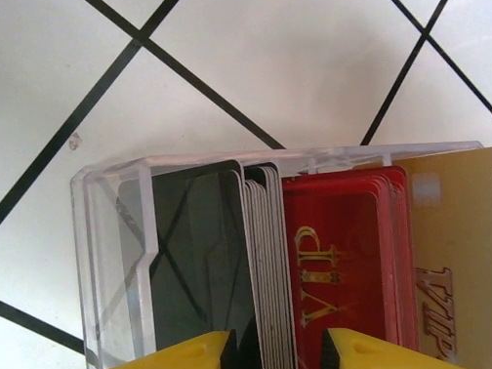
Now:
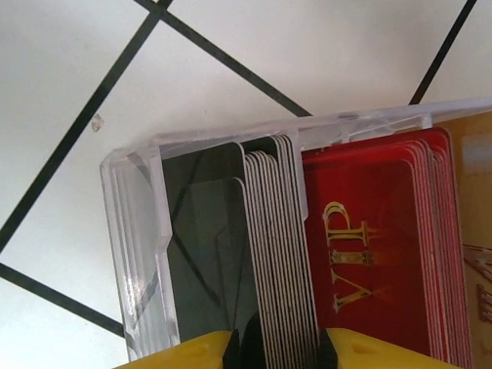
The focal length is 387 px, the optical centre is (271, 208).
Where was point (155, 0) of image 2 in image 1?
[138, 28]
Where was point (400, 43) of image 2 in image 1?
[357, 87]
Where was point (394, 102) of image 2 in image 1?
[350, 139]
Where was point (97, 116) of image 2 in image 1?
[75, 135]
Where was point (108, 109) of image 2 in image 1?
[87, 129]
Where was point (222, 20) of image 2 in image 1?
[200, 54]
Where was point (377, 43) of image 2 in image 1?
[337, 85]
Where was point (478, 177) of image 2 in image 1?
[426, 209]
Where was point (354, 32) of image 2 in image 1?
[318, 74]
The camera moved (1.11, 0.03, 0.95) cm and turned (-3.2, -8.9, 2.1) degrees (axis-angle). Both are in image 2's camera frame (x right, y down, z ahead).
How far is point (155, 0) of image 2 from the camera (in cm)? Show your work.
Same point in image 1: (138, 28)
Lens distortion: small
With the camera's turn undone = (138, 28) rotated by (3.2, 8.9, -2.1) degrees = (193, 13)
Parallax in x = 193 − 155 = 38 px
Pixels from centre = 193 − 271 = -78 px
Depth = (focal length × move right − pixels from centre × move ahead) ÷ parallax = (387 × 1.11 − (-78) × 0.95) ÷ 38 = (429.57 − (-74.1)) ÷ 38 = 503.67 ÷ 38 = 13.3 cm
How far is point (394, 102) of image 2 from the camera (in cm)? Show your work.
Same point in image 1: (350, 139)
Lens distortion: small
With the camera's turn undone = (350, 139) rotated by (3.2, 8.9, -2.1) degrees = (413, 109)
Parallax in x = 413 − 394 = 19 px
Pixels from centre = 413 − 271 = 142 px
Depth = (focal length × move right − pixels from centre × move ahead) ÷ parallax = (387 × 1.11 − 142 × 0.95) ÷ 19 = (429.57 − 134.9) ÷ 19 = 294.67 ÷ 19 = 15.5 cm
